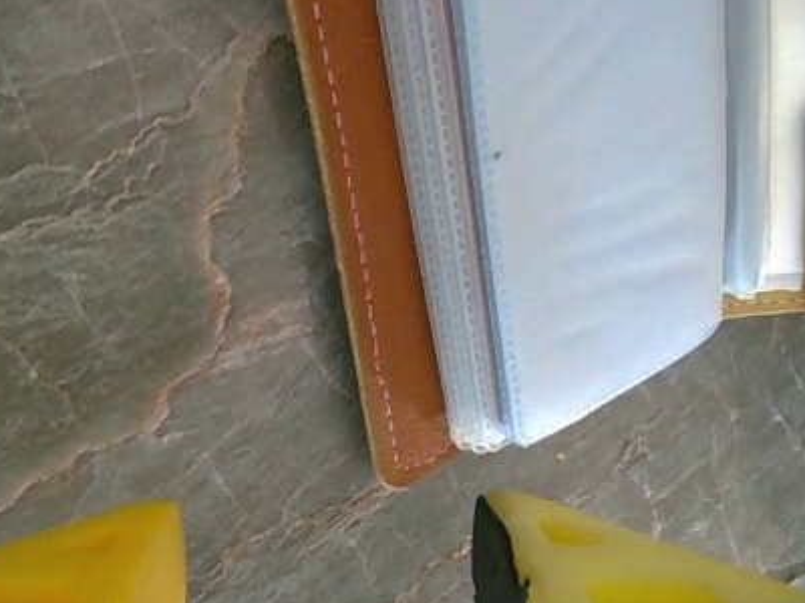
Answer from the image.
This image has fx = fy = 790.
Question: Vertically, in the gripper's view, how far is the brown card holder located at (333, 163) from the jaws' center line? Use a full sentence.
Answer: In the gripper's frame, the brown card holder located at (333, 163) sits relative to its pointing line, up or down, at 3.4 cm up.

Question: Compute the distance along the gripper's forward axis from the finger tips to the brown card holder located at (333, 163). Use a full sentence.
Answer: Ignoring sideways offset, the brown card holder located at (333, 163) is ahead of the fingertips along the gripper's pointing direction by 3.5 cm.

